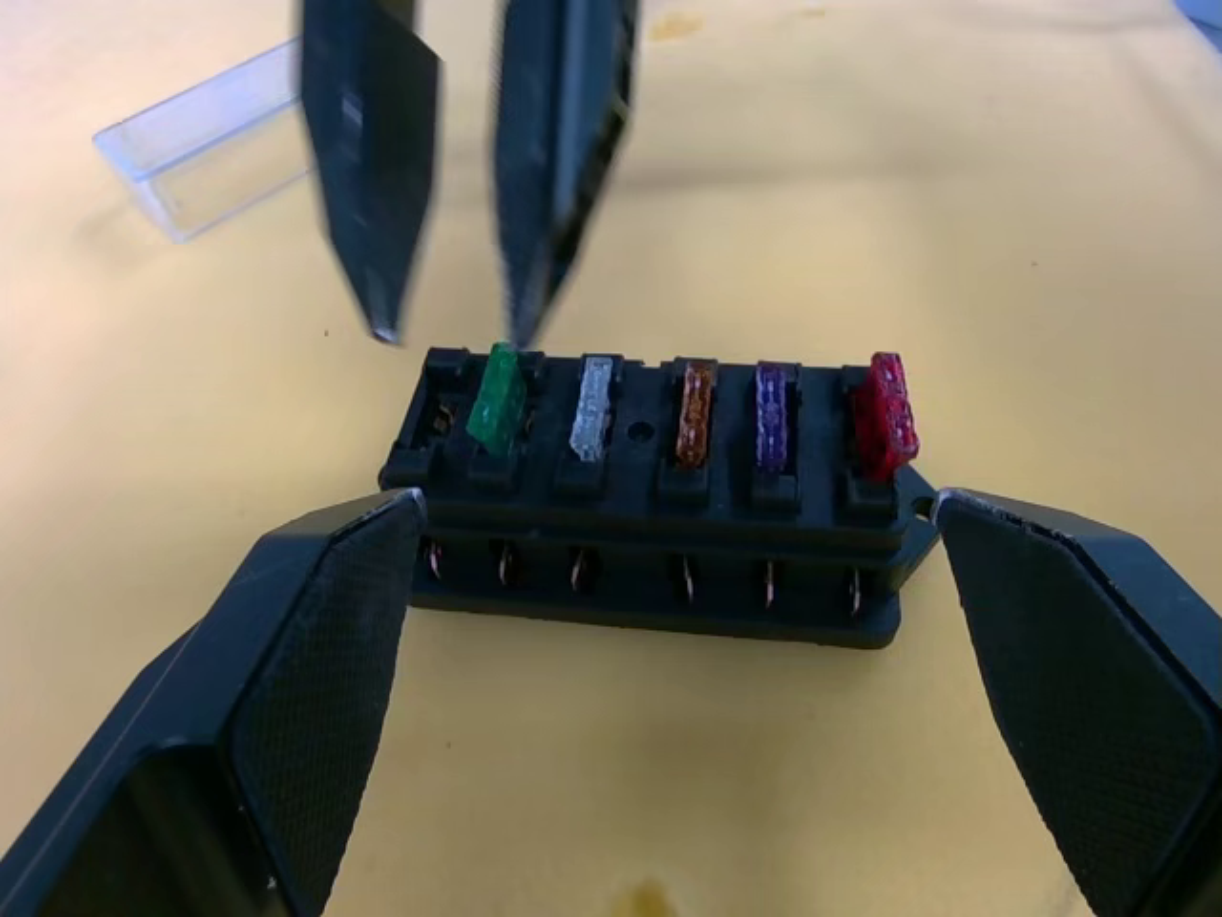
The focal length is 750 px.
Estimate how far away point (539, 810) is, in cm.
12.3
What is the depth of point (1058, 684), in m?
0.075
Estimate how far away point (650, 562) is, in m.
0.133
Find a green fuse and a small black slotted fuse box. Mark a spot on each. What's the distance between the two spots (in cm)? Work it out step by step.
Green fuse: pixel (499, 409), depth ≈ 12.8 cm
Small black slotted fuse box: pixel (736, 505), depth ≈ 12.4 cm
Difference in the image plane ≈ 4.3 cm
Depth difference = 12.8 − 12.4 = 0.4 cm
Straight-line distance = √(difference in the image plane² + depth difference²) = √(4.3² + 0.4²) = 4.3 cm
